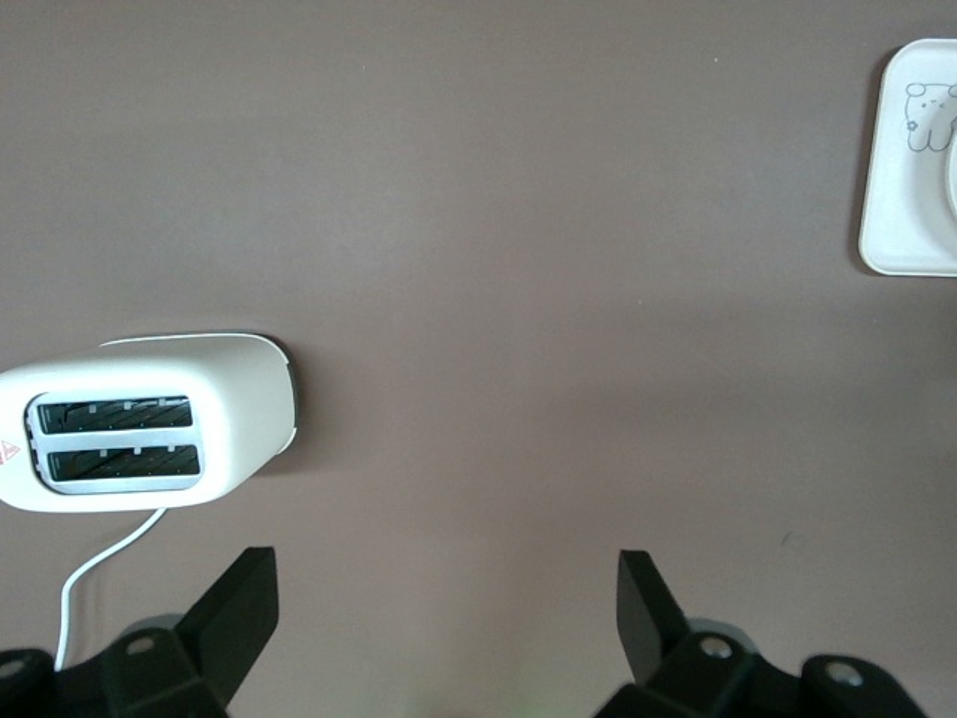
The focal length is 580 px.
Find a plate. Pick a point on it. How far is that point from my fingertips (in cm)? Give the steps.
Where the fingertips would meet: pixel (446, 584), depth: about 16.4 cm
Plate: pixel (908, 225), depth: about 57.6 cm
Forward = object depth - fingertip depth = 57.6 - 16.4 = 41.2 cm
Right of the fingertips: about 43.7 cm
Down from the fingertips: about -20.3 cm
Total distance = sqrt(forward^2 + right^2 + down^2) = sqrt(41.2^2 + 43.7^2 + (-20.3)^2) = 63.4 cm
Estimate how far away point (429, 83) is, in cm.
56.6
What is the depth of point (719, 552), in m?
0.652
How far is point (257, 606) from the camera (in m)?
0.140
